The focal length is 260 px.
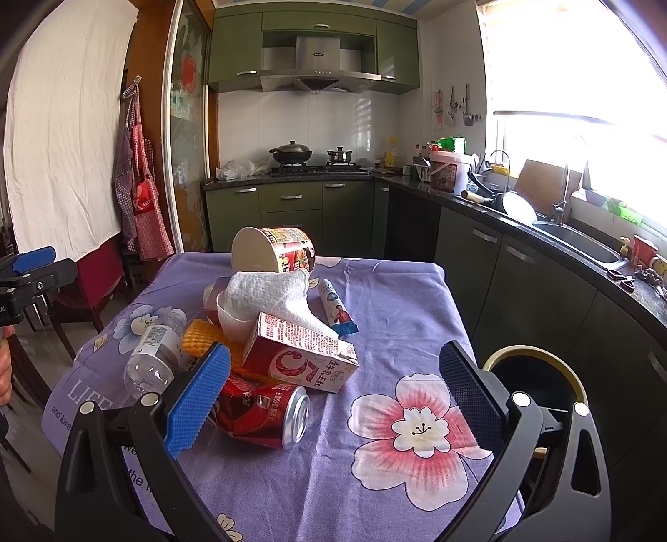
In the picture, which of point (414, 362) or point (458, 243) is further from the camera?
point (458, 243)

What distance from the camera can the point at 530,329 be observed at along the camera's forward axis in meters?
0.64

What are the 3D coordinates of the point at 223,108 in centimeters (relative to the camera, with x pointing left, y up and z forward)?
(96.2, 149.1, 178.8)

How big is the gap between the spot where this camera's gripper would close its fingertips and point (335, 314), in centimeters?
25.5

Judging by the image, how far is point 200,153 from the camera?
1.58m

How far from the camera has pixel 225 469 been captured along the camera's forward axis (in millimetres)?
180

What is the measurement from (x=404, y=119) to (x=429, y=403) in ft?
8.23

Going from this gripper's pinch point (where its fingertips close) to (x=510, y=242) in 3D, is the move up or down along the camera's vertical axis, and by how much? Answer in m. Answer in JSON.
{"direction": "up", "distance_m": 0.149}

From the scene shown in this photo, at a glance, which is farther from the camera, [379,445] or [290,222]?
[290,222]

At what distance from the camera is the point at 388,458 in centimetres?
19.9

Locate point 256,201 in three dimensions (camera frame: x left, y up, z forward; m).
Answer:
(0.549, 0.535, 1.768)

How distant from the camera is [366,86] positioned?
5.772 feet

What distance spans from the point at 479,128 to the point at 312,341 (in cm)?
180.1

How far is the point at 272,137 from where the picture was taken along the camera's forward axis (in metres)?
2.01

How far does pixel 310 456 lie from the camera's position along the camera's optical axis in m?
0.20

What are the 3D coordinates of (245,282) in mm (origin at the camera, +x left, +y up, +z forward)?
(93, -7, 270)

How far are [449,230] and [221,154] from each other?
6.455ft

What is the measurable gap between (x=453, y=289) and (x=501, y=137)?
45.17 inches

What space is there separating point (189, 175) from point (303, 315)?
5.225ft

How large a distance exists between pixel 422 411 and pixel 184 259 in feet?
2.00

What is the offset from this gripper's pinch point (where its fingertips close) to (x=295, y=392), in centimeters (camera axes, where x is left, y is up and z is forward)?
(3.2, -6.6, 7.7)

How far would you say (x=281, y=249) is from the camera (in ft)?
1.29

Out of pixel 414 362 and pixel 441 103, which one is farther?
pixel 441 103

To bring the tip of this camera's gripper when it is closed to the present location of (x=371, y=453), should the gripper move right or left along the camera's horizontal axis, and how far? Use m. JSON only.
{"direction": "right", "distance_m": 0.038}

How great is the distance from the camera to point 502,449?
0.04m

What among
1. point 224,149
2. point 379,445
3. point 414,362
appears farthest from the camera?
point 224,149

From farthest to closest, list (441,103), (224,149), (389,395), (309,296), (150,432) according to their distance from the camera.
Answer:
(224,149), (441,103), (309,296), (389,395), (150,432)
